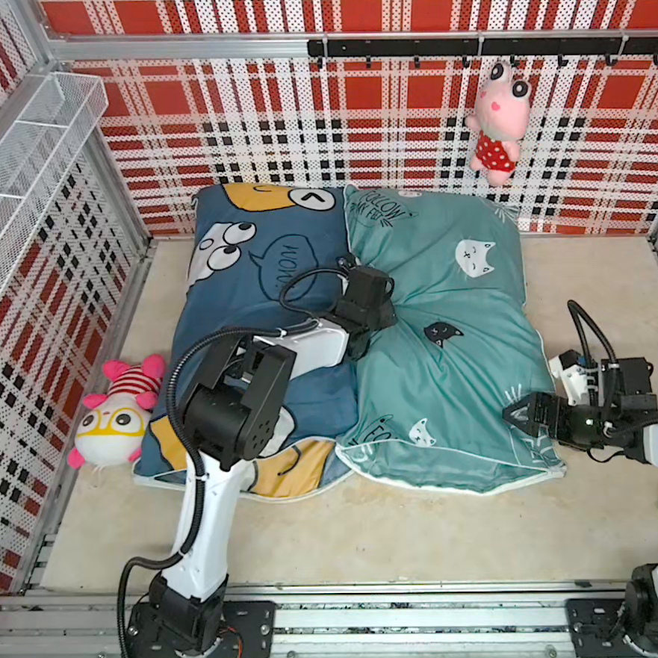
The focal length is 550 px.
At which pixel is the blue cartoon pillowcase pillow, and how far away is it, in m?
(261, 255), 0.997 m
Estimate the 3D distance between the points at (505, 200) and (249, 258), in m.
0.592
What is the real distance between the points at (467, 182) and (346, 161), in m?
0.271
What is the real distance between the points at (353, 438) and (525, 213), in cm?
68.6
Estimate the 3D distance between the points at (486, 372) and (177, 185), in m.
0.759
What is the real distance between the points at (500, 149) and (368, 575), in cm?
73.7
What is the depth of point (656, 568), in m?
0.653
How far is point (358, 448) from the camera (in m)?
0.882
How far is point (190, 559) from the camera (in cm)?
62.5
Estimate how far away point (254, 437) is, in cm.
57.8
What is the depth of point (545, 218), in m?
1.263
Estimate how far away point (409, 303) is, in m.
1.045
